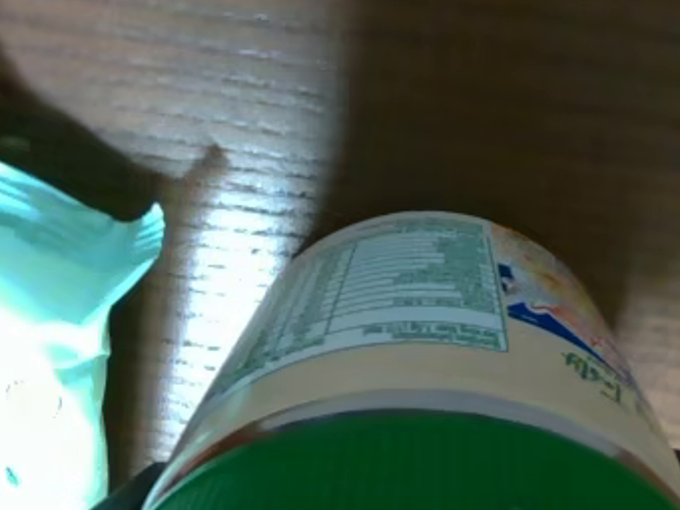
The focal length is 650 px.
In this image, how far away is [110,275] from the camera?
4.09 inches

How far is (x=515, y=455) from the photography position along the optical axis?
0.191ft

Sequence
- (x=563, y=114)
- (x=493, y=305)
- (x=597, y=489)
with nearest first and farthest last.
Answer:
(x=597, y=489) < (x=493, y=305) < (x=563, y=114)

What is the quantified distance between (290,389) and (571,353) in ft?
0.11

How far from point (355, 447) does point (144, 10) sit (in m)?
0.08

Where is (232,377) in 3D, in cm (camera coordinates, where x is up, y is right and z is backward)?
(-1.6, -1.3, -8.3)

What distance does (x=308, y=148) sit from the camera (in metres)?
0.11

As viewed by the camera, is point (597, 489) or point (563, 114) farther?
point (563, 114)

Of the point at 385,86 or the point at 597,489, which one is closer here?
the point at 597,489

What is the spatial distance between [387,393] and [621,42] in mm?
68

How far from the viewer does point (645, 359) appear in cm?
11.5

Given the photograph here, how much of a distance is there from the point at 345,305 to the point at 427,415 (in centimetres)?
2.3

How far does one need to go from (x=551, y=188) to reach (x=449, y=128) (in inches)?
0.78

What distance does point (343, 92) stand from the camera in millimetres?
107

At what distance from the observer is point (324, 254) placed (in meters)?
0.10

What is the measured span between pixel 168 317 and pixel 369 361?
0.07 meters

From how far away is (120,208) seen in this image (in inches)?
4.78

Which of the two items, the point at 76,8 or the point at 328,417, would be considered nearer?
the point at 328,417

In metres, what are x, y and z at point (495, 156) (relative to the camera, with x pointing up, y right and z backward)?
(0.016, 0.026, -0.106)

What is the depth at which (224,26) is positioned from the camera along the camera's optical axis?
10.6 cm

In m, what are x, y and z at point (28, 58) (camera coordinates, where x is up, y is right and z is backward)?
(0.033, -0.051, -0.114)

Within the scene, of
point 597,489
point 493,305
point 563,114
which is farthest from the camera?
point 563,114

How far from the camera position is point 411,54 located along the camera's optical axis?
10.3 cm
